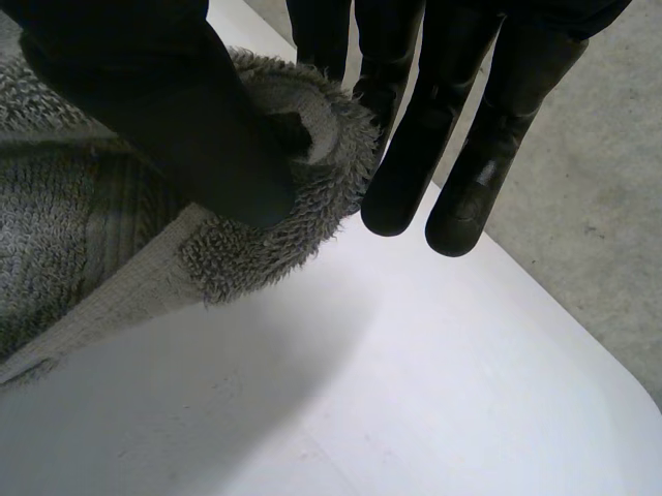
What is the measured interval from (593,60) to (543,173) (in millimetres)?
155

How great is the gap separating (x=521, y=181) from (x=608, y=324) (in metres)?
0.248

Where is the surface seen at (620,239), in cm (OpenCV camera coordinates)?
(41.0, -0.8, 56.6)

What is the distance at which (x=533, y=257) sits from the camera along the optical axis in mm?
625

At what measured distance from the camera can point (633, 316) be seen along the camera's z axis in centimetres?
57.9

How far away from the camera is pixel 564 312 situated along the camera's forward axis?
23.38 inches

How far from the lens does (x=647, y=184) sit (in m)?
0.538

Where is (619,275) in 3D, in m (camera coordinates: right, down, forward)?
(0.416, 0.044, 0.576)

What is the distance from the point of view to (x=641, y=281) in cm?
56.5

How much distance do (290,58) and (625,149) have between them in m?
0.509

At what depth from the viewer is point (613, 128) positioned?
1.772 ft

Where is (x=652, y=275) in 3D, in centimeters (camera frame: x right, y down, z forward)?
(44.9, 4.3, 55.8)

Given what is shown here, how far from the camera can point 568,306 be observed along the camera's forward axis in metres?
0.615

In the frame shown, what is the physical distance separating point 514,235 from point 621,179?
155 mm

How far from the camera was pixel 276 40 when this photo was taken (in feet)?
2.265

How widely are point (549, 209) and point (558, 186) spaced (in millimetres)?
35

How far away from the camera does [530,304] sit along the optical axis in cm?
52.3

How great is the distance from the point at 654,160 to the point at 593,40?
0.580 feet
